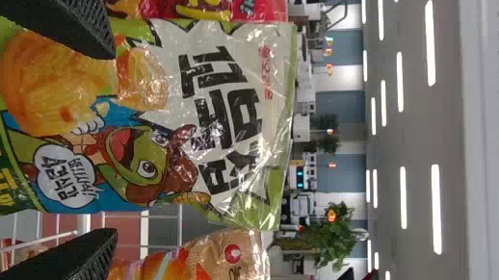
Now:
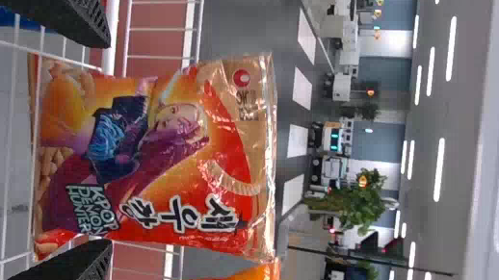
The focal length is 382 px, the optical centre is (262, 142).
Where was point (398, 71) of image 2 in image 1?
[353, 104]
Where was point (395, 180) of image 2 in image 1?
[362, 209]
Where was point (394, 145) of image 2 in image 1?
[358, 175]
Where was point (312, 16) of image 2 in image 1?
hidden
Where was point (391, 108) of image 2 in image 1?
[351, 139]
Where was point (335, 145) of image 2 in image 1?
[301, 183]
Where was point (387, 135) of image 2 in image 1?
[350, 166]
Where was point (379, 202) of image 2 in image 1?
[349, 234]
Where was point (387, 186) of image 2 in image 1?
[356, 216]
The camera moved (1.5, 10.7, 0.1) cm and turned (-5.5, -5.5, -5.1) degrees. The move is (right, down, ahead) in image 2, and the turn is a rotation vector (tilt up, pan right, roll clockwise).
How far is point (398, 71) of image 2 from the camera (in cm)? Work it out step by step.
Same point in image 1: (353, 104)
Lens distortion: small
Corrected for the turn = (353, 104) rotated by (5.5, 5.5, 5.1) degrees = (399, 75)
Parallax in y = 75 - 71 = 4 px, too small to triangulate
Estimated depth ≈ 838.0 cm
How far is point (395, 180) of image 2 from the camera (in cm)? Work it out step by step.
Same point in image 1: (362, 209)
Lens distortion: small
Corrected for the turn = (362, 209) rotated by (5.5, 5.5, 5.1) degrees = (396, 184)
Parallax in y = 184 - 180 = 4 px, too small to triangulate
Estimated depth ≈ 848.2 cm
